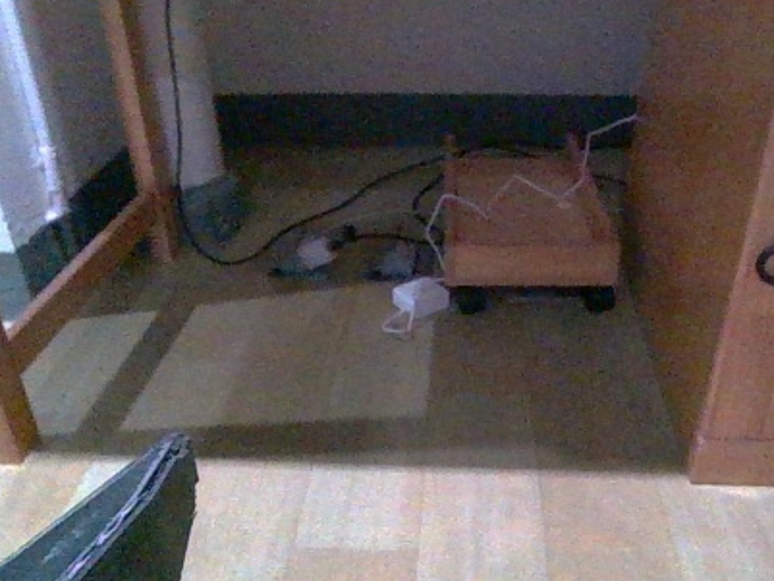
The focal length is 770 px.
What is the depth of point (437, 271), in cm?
122.3
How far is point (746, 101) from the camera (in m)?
0.706
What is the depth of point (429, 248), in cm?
128.5
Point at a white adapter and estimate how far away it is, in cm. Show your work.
Position in the image: (419, 298)
Edges: (397, 306), (444, 289)
Span in pixels = √((444 − 397)² + (306 − 289)²) = 50 px
Physical span ≈ 7.4 cm
Depth = focal length × physical span / span in pixels = 770 × 7.4 / 50 = 114.0 cm
